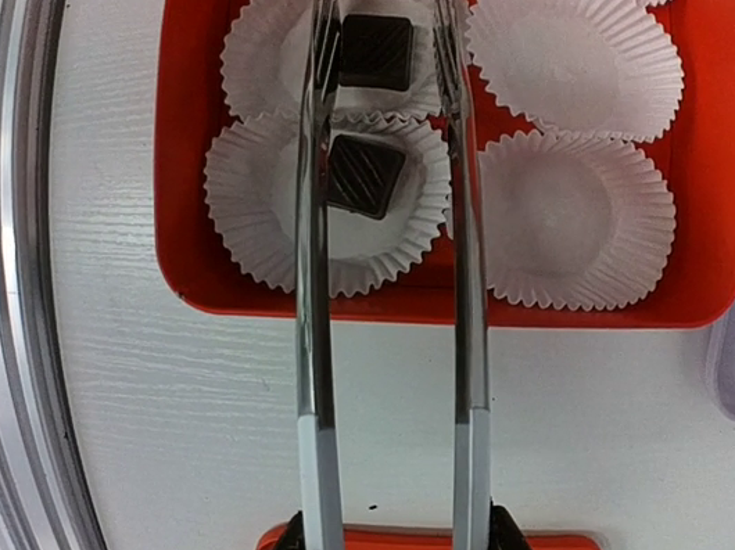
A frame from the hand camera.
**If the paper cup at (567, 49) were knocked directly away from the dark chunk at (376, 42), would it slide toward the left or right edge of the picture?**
Right.

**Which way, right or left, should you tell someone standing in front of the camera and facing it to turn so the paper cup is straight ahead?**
Left.

